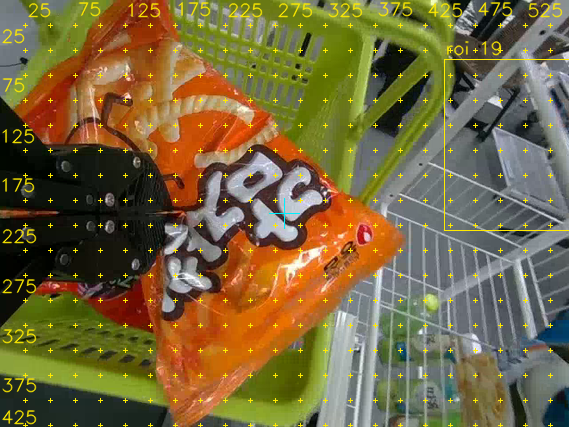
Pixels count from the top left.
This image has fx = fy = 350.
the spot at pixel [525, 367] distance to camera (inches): 14.2
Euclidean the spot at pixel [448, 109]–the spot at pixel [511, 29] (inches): 21.4
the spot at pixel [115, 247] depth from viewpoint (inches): 5.2
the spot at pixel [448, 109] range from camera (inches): 87.3
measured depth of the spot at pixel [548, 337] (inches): 15.1
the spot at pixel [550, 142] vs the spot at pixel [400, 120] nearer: spot at pixel [550, 142]
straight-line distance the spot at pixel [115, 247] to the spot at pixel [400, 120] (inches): 79.3
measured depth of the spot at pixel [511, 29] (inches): 69.7
